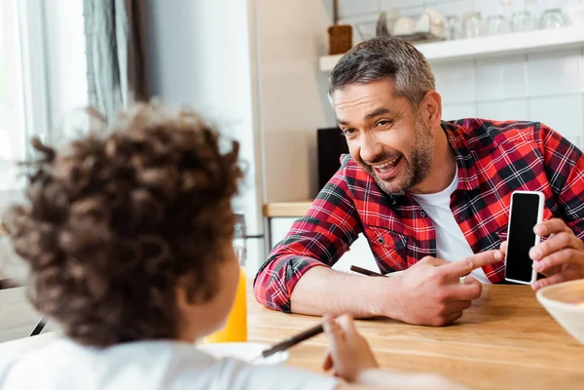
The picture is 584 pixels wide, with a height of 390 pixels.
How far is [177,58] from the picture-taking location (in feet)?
9.32

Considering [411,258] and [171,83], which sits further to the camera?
[171,83]

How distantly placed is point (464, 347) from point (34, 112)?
88.9 inches

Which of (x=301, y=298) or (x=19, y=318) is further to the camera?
(x=19, y=318)

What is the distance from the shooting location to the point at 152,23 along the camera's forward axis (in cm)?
288

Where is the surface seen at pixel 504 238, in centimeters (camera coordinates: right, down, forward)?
(51, 10, 159)

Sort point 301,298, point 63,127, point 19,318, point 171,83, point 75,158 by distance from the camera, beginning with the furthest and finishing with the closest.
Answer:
point 171,83 → point 19,318 → point 301,298 → point 63,127 → point 75,158

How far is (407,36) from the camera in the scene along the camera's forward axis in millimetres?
2832

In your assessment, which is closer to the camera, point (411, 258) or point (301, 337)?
point (301, 337)

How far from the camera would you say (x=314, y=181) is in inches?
121

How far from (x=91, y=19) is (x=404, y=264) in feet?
5.40

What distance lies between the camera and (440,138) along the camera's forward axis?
1.69 metres

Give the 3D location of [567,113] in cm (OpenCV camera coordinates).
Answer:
(116, -34, 280)

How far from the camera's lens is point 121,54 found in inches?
102

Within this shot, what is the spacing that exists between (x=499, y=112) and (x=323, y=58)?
0.82 metres

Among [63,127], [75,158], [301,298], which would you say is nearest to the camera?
[75,158]

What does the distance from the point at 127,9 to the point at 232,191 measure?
2.22 m

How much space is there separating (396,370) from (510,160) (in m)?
0.94

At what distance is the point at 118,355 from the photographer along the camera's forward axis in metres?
0.54

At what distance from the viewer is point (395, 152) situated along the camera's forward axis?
1605mm

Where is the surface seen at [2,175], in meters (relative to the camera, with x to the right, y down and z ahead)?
(-1.06, -0.07, 2.45)

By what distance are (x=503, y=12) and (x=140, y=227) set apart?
2721 mm

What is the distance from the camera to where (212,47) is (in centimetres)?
277
